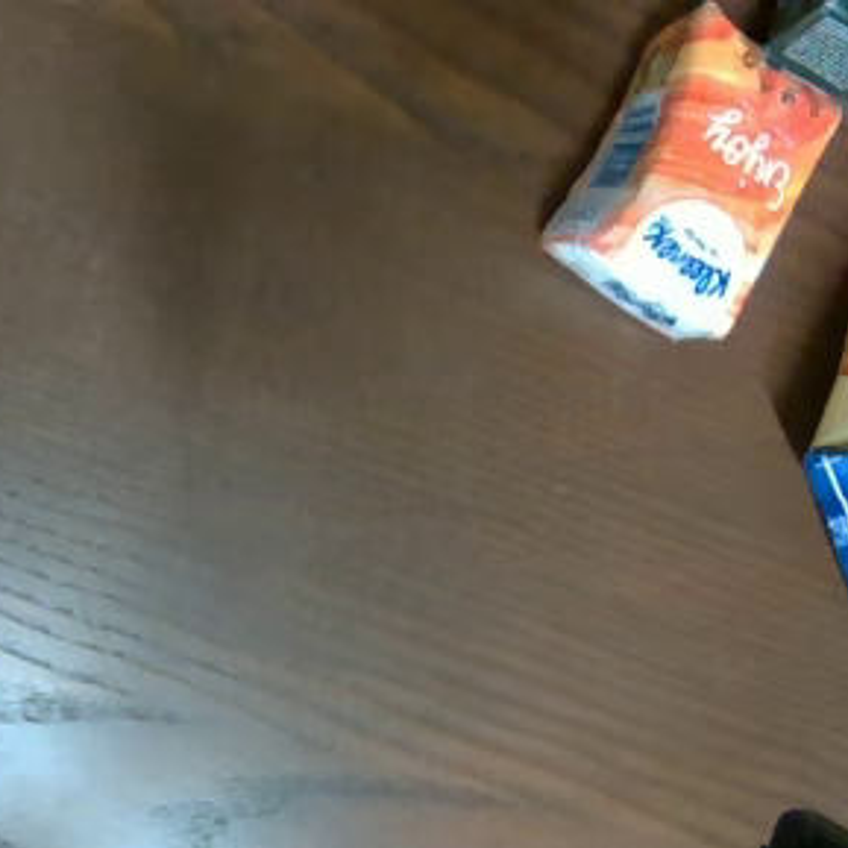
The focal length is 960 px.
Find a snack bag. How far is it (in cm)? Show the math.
Location: (667, 224)
Edge pixels: (615, 127), (783, 222)
Size in the image = √((783 − 615)² + (222 − 127)²) = 193 px
Actual size ≈ 5.2 cm
Depth = focal length × actual size / size in the image = 960 × 5.2 / 193 = 25.9 cm
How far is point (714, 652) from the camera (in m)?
0.306
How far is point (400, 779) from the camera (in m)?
0.297
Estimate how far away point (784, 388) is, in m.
0.296
